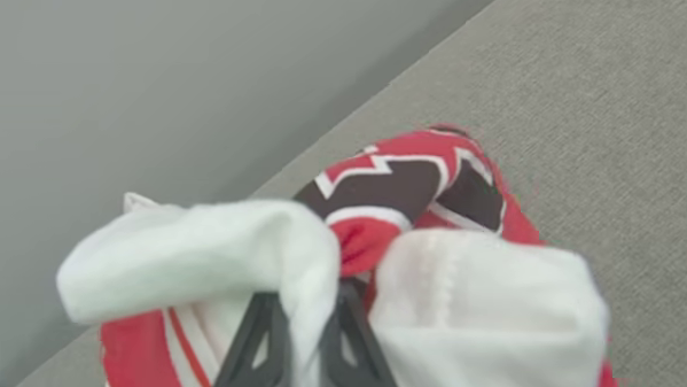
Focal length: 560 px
Between point (309, 85) and point (71, 154), the more distant from the lens is point (309, 85).
Seen from the camera, point (624, 326) lies at a depth of 0.271 m.
Point (280, 137) and point (649, 110) differ in depth, and the closer of them is point (649, 110).
Seen from the camera, point (593, 186) lies at a depth of 0.320 m.
The depth at point (571, 92) is 0.364 m.
